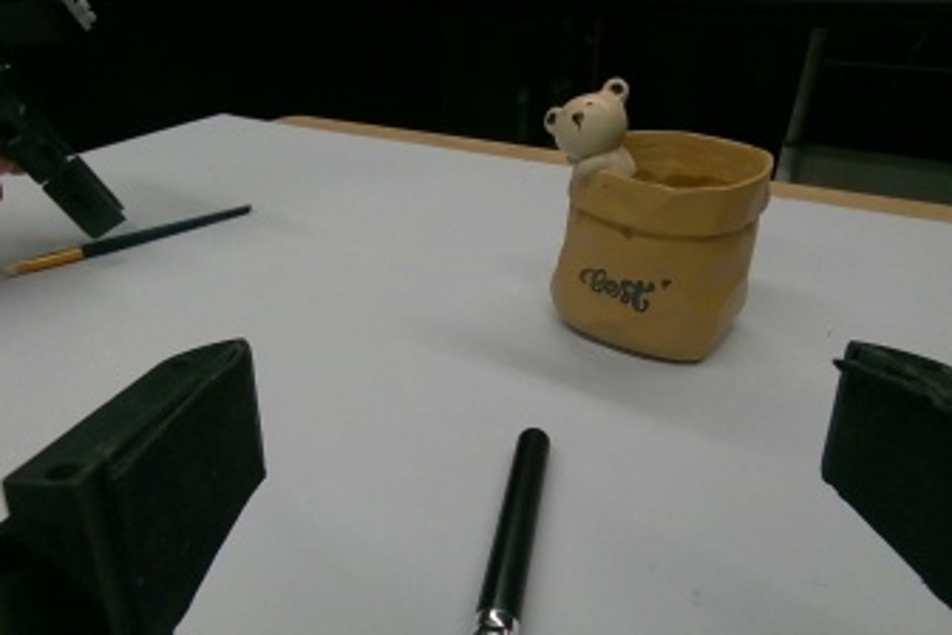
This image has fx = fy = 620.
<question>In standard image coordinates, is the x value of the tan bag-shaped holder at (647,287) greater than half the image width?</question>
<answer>yes</answer>
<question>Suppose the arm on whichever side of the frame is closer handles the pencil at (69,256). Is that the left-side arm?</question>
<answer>yes</answer>
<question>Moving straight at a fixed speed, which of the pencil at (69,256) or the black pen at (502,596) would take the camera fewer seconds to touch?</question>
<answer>the black pen</answer>
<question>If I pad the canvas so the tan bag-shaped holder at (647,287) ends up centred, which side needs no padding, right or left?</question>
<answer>left</answer>
